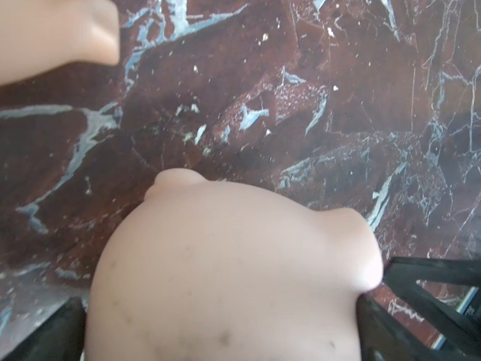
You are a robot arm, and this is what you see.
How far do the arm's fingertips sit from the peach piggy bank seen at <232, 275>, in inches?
1.1in
